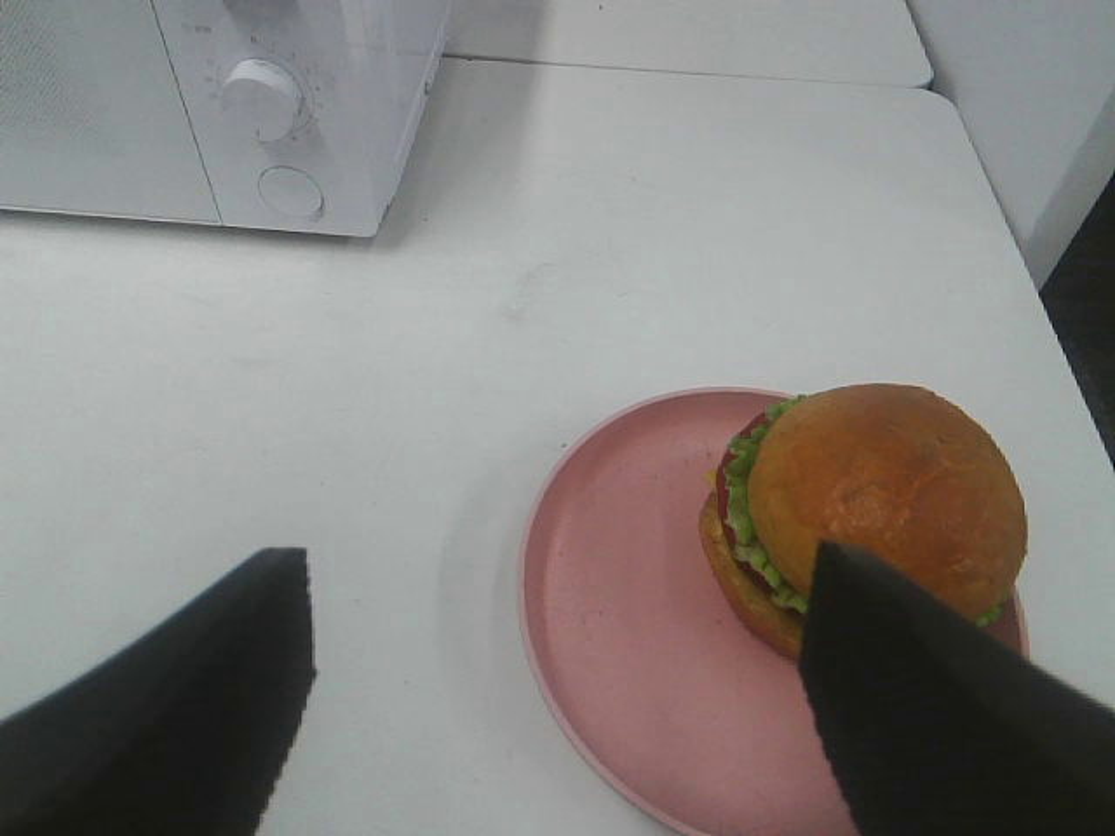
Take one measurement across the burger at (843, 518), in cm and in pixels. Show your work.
Actual size ≈ 12.1 cm
Opposite edges: (704, 543), (1017, 487)
Size in the image = √((1017 − 704)² + (543 − 487)²) = 318 px
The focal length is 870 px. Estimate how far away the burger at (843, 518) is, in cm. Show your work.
Depth = focal length × actual size / size in the image = 870 × 12.1 / 318 = 33.1 cm
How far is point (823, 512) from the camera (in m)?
0.308
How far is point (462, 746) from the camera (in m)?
0.346
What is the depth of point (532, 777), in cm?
33.9
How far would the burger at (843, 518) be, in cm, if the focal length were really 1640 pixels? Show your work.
Depth = focal length × actual size / size in the image = 1640 × 12.1 / 318 = 62.4 cm
